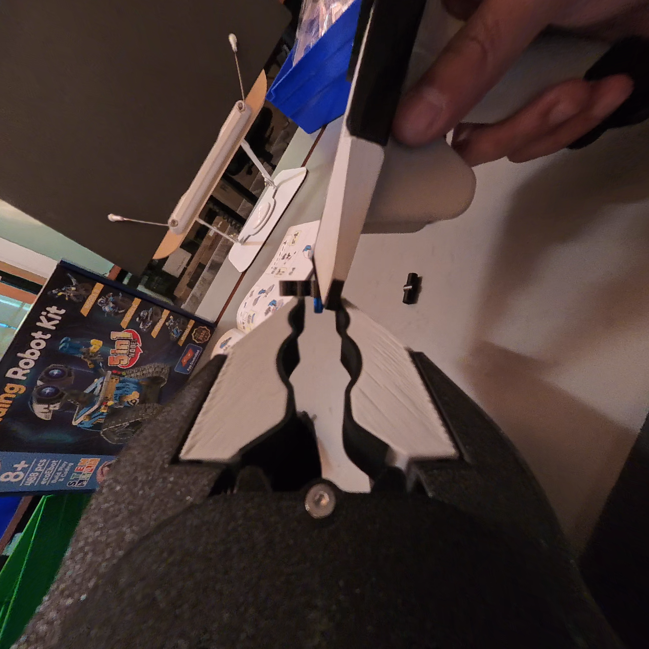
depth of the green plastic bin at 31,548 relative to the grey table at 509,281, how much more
18.5 cm
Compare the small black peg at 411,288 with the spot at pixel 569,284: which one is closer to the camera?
The spot at pixel 569,284
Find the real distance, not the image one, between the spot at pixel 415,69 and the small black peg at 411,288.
12.9 cm
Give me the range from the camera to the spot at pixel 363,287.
25.6 cm
